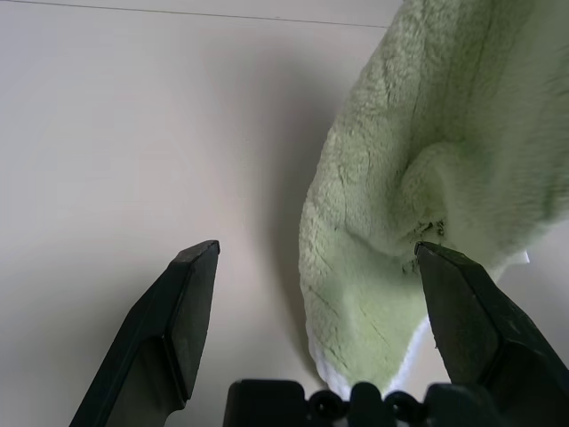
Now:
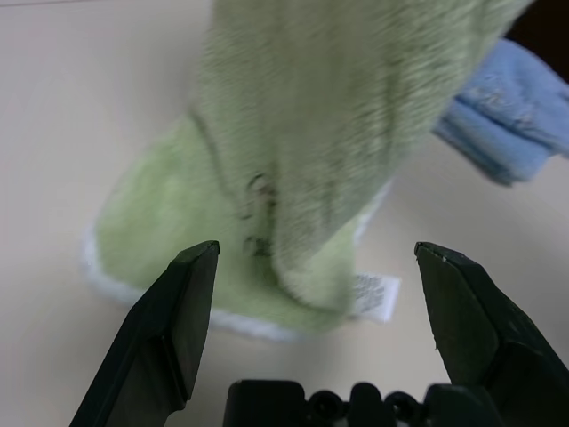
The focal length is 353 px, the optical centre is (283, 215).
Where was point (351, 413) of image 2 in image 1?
on the gripper
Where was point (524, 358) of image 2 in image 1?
on the gripper
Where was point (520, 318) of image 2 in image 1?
on the gripper
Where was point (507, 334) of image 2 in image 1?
on the gripper
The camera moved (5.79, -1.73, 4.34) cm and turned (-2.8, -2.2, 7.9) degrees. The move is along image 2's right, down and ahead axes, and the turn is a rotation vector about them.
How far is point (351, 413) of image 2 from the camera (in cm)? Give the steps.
In image 1: it moves with the camera, so can't triangulate
Depth by eye ≈ 5.7 cm
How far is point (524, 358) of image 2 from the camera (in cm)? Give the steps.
In image 1: it moves with the camera, so can't triangulate
Depth by eye ≈ 6.8 cm
